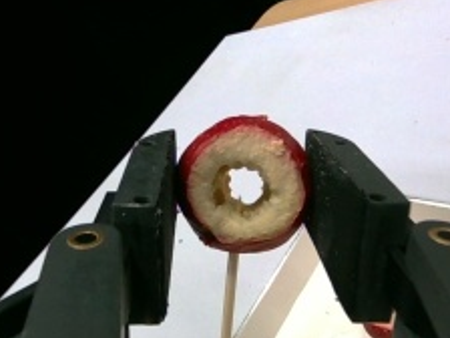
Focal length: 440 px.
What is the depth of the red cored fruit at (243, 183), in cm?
8.5
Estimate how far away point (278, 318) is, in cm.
22.8
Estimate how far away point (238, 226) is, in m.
0.084
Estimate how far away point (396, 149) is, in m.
0.267
